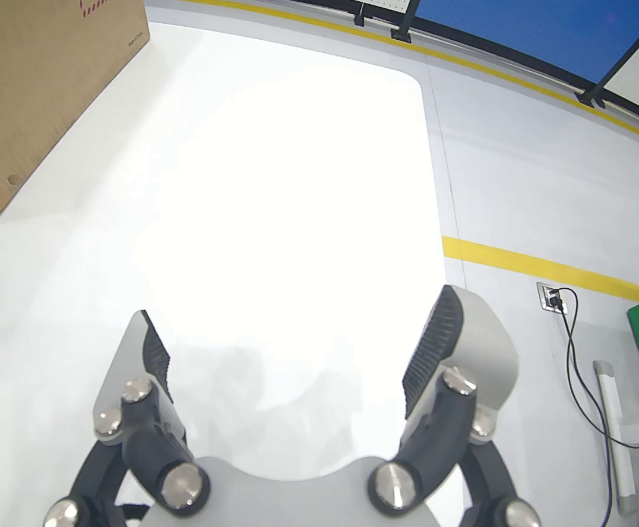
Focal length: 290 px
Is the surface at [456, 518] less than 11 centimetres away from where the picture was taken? No
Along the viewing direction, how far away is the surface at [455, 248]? The depth is 115.4 centimetres.
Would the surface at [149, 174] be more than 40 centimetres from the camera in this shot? No
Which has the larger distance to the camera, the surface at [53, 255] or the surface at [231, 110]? The surface at [231, 110] lies farther out.
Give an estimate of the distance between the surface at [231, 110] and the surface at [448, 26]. Roughly 230.0 centimetres.
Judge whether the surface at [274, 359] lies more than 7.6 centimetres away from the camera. Yes
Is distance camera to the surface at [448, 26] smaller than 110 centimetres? No
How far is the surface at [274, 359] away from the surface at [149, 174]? The distance is about 19.6 centimetres.
